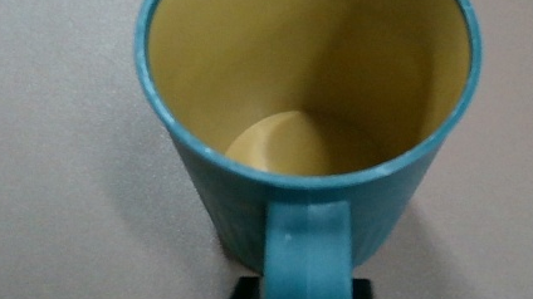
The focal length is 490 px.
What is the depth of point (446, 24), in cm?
12.9
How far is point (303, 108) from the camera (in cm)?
20.5
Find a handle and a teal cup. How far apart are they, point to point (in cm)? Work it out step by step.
Handle: pixel (307, 254), depth ~ 9.7 cm
Teal cup: pixel (309, 47), depth ~ 17.5 cm
Offset across the image ~ 5.6 cm
Depth offset = 17.5 - 9.7 = 7.8 cm
Distance = sqrt(offset across the image**2 + depth offset**2) = sqrt(5.6**2 + 7.8**2) = 9.6 cm
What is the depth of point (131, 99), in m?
0.215
